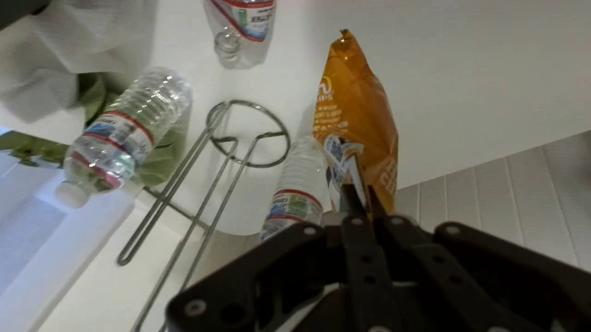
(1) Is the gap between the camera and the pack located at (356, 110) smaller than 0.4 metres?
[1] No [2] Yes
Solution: 2
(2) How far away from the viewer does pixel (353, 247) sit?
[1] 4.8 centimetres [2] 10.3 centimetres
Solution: 2
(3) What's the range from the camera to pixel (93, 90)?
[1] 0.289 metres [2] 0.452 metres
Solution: 2
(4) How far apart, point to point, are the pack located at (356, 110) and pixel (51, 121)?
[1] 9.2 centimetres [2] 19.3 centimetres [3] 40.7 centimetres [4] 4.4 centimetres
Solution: 3
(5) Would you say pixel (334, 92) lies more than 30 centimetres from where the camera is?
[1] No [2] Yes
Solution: 1
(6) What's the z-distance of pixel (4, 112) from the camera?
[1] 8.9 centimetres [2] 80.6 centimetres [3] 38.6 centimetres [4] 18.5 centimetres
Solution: 3
